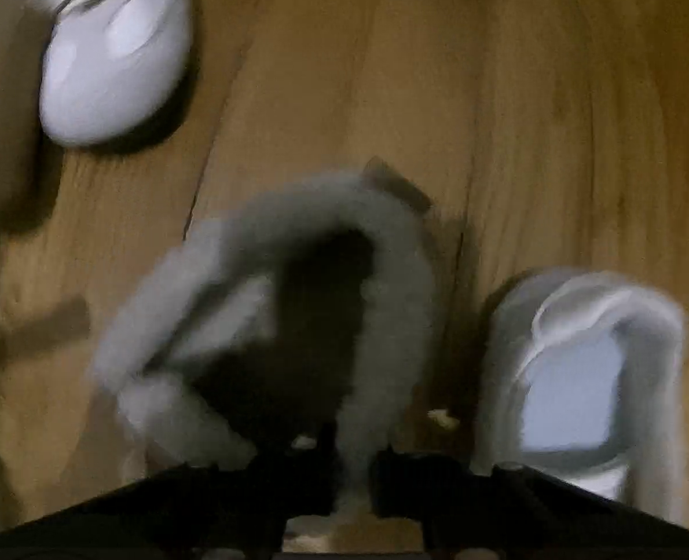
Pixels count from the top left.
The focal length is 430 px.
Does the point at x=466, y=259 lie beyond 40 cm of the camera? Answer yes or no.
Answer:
no
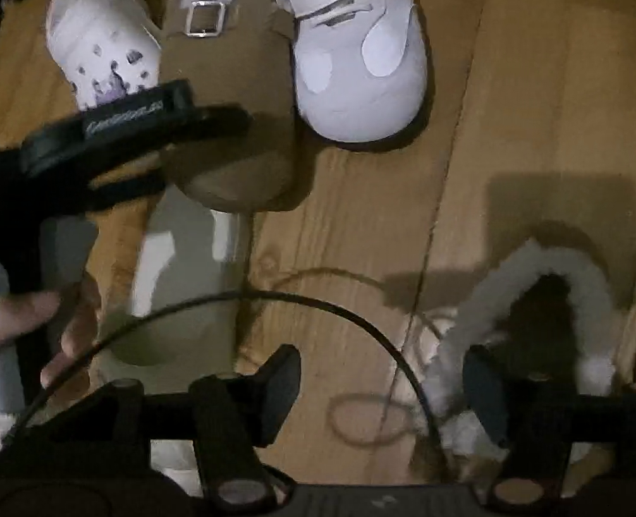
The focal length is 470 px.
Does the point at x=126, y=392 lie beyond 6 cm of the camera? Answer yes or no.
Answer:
yes
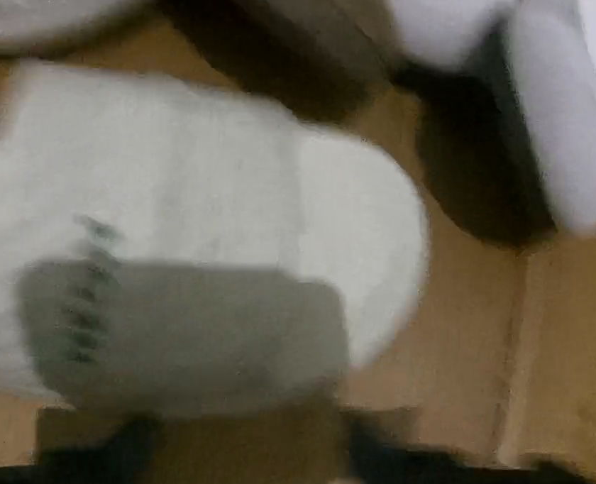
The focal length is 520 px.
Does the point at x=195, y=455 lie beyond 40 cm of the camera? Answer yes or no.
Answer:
no
